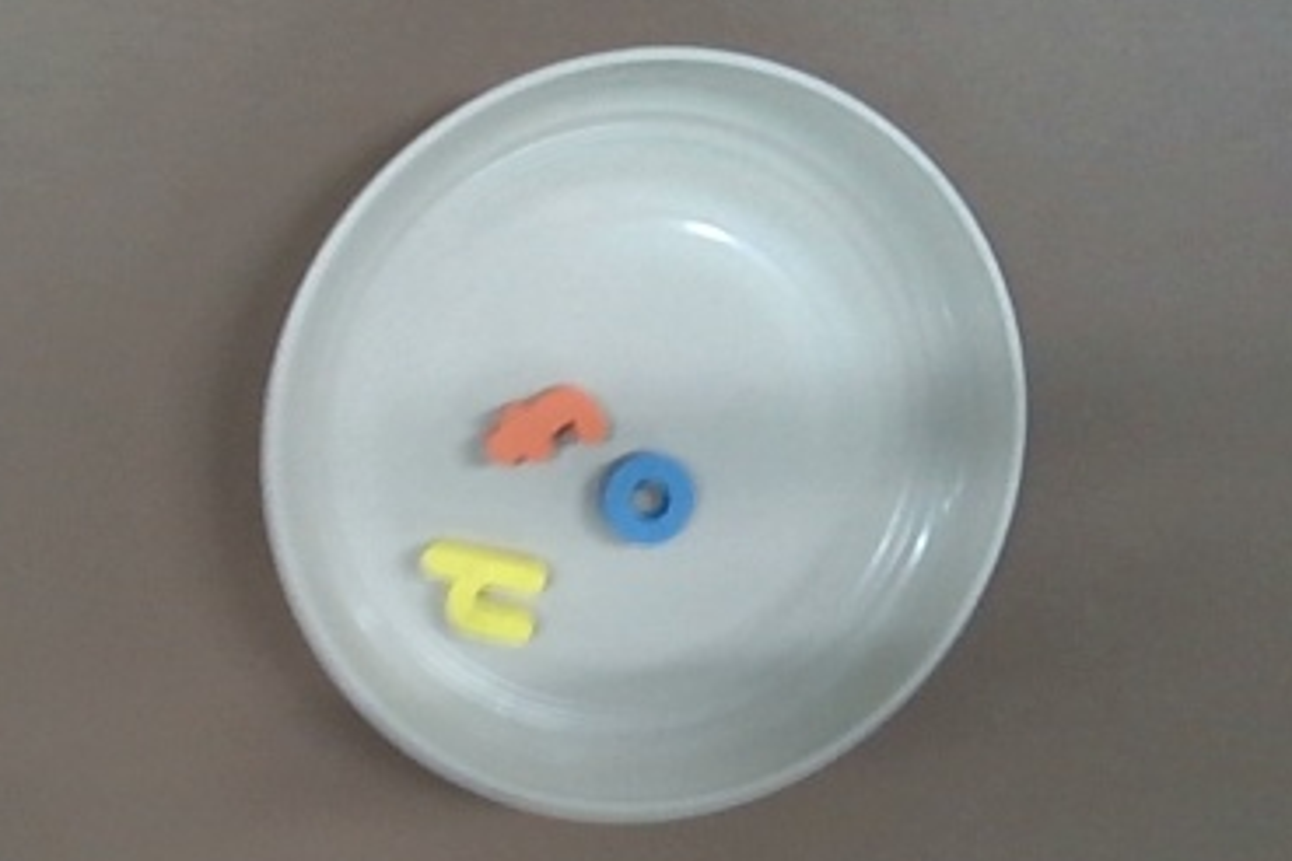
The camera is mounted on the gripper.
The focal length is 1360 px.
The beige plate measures 199 mm across.
